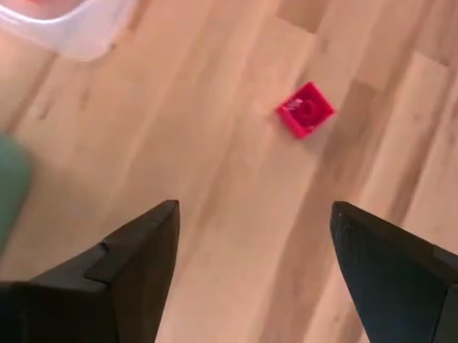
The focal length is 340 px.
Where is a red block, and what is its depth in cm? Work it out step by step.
Location: (306, 110)
Opposite edges: (287, 126), (322, 96)
Apparent size = sqrt((322 - 287)^2 + (126 - 96)^2) = 46 px
Actual size: about 3.5 cm
Depth = focal length * actual size / apparent size = 340 * 3.5 / 46 = 25.9 cm
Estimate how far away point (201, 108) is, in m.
0.267
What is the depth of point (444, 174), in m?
0.288
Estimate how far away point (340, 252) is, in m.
0.100
